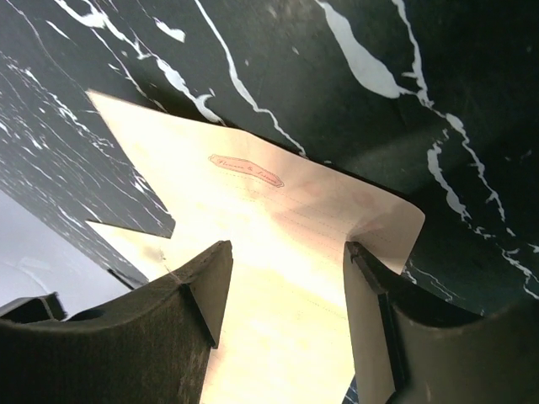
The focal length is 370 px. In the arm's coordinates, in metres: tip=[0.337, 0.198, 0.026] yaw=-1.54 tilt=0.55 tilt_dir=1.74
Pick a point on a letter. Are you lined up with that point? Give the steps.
Letter: at (258, 194)
Spot straight below the gripper: (301, 226)
Offset right in the picture ≈ -0.021 m
Offset up in the picture ≈ 0.010 m
Picture right, in the arm's axes = (cos(yaw), sin(yaw)) = (cos(-1.54), sin(-1.54)) = (0.031, -1.000)
Picture up, in the arm's axes = (-sin(yaw), cos(yaw)) = (1.000, 0.031)
Move = offset right × picture right + offset up × picture up = -0.021 × (0.031, -1.000) + 0.010 × (1.000, 0.031) = (0.009, 0.021) m
Goal = tip + move = (0.337, 0.198) + (0.009, 0.021) = (0.346, 0.219) m
Length of the move = √(0.009² + 0.021²) = 0.023 m
Lined up (within 0.02 m)? 0.023 ≥ 0.02, so no
